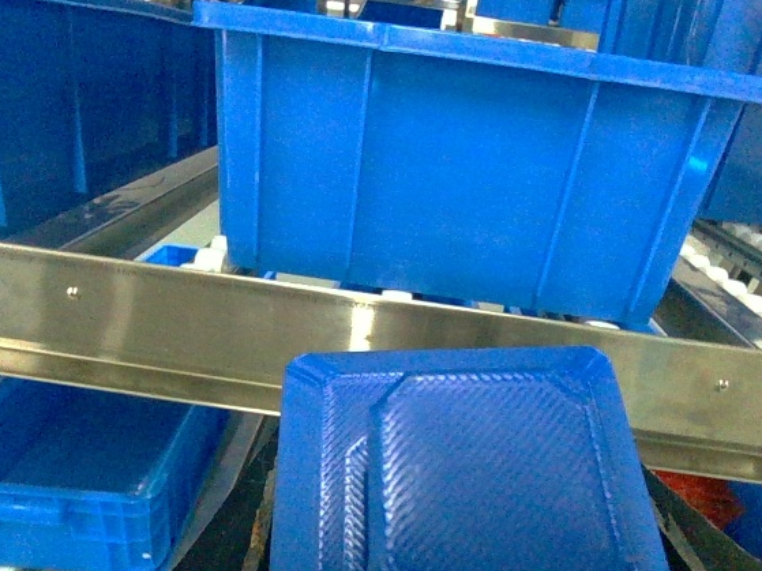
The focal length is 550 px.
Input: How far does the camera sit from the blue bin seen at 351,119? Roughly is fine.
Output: 34 cm.
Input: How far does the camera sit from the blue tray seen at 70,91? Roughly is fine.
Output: 42 cm.
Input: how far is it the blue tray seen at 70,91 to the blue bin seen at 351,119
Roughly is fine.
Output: 24 cm.
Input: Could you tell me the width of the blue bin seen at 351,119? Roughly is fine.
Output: 16 cm.
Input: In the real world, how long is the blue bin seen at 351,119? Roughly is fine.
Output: 31 cm.
